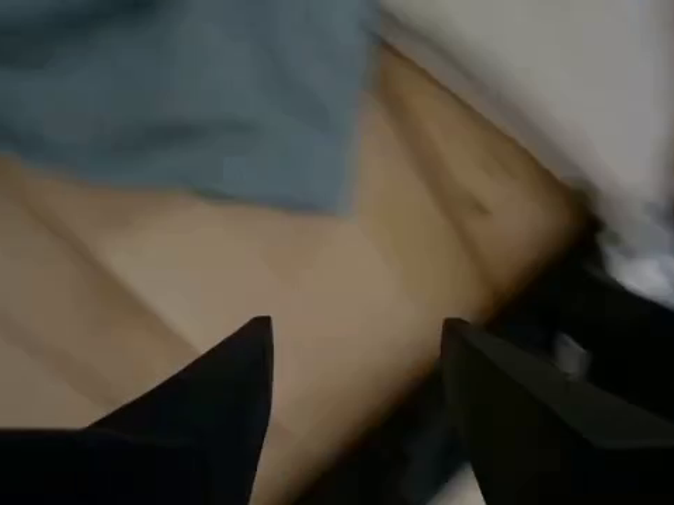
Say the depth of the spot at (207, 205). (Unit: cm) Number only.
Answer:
17.8
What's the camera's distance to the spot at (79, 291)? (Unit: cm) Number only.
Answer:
16.7
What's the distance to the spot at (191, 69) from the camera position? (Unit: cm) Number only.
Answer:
15.9
